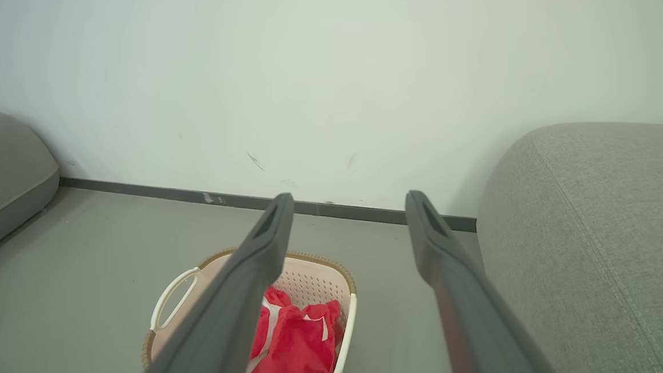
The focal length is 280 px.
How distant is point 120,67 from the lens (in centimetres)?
64.6

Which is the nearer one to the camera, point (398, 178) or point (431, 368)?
point (431, 368)

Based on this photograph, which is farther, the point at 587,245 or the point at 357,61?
the point at 357,61

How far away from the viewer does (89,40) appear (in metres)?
0.62

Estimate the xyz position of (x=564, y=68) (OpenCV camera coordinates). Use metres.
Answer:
(0.362, -0.184, 0.426)

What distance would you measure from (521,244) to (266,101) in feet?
1.71

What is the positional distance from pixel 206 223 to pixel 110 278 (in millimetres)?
254

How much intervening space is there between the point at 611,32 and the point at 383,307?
22.71 inches

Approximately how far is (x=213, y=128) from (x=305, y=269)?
41.6 cm

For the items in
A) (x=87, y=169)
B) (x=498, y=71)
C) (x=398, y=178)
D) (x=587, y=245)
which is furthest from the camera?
(x=87, y=169)

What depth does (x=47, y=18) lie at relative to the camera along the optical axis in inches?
24.12

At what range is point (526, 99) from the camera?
1.537 feet

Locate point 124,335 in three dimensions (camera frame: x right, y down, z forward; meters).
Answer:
(-0.417, 0.301, 0.556)

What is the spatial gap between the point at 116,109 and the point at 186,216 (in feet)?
1.10

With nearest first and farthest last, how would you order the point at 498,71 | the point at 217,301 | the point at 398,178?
the point at 217,301 → the point at 498,71 → the point at 398,178

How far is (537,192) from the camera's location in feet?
1.14

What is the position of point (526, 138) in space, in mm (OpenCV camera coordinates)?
(306, -75, 436)

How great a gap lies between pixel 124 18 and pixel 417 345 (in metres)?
0.86

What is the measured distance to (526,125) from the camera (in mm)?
494

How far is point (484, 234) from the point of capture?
0.49 metres

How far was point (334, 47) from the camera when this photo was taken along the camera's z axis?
0.50 metres

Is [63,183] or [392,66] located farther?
[63,183]

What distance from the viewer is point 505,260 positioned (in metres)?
0.39
